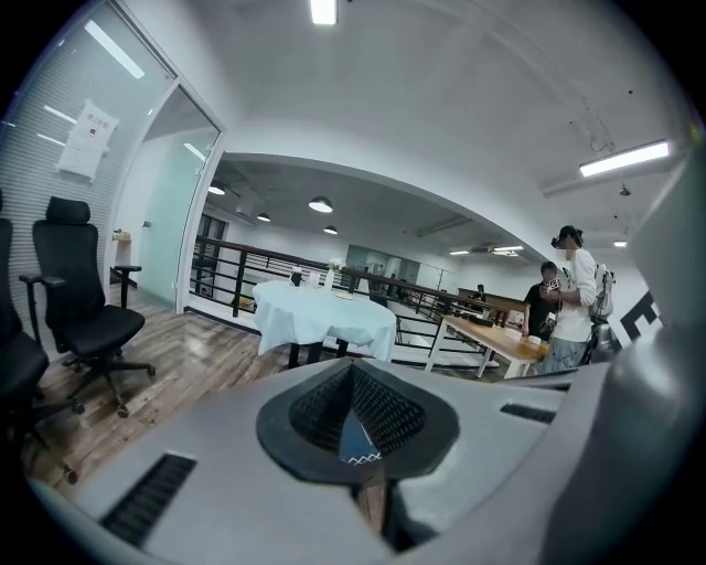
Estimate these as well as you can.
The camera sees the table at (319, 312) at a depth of 2.7 feet.
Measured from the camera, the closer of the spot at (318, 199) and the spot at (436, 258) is the spot at (318, 199).
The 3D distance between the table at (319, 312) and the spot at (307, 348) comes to 4.0 feet.
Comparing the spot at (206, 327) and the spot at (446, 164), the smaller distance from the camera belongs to the spot at (206, 327).
